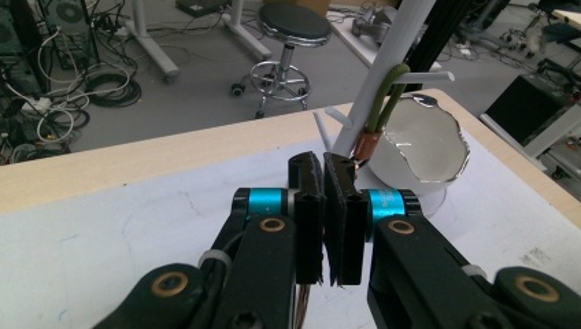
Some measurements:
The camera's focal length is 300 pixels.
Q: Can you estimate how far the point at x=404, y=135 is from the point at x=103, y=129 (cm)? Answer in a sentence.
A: The point at x=404, y=135 lies at a distance from the point at x=103, y=129 of about 119.6 centimetres.
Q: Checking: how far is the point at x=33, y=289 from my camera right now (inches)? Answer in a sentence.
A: The distance from the camera to the point at x=33, y=289 is 9.7 inches.
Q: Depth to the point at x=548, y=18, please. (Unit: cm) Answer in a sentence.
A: Along the camera's viewing axis, the point at x=548, y=18 is 287.0 centimetres out.
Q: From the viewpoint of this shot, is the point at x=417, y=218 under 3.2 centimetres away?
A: nope
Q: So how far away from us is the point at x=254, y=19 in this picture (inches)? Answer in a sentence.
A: The range from the camera to the point at x=254, y=19 is 84.2 inches.
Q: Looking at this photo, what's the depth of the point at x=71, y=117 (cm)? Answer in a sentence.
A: The distance from the camera to the point at x=71, y=117 is 115.6 centimetres.
